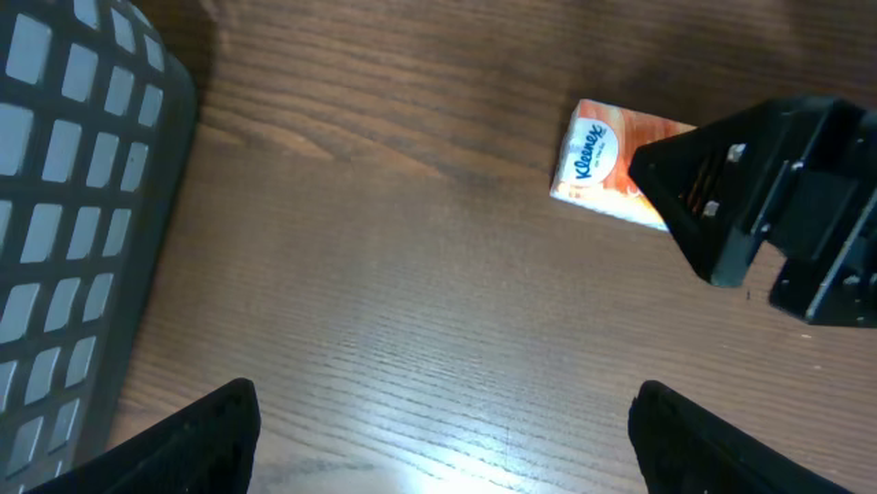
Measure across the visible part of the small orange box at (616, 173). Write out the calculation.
Actual size ~ 5.5 cm
Opposite edges: (606, 213), (634, 111)
Size in pixels = sqrt((634 - 606)**2 + (213 - 111)**2) = 106 px
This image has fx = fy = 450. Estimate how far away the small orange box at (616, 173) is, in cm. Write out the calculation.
Depth = focal length * actual size / size in pixels = 450 * 5.5 / 106 = 23.3 cm
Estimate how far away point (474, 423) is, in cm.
27.1
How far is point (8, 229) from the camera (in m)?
0.17
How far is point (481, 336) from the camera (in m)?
0.27
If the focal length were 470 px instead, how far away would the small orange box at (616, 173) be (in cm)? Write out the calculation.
Depth = focal length * actual size / size in pixels = 470 * 5.5 / 106 = 24.4 cm
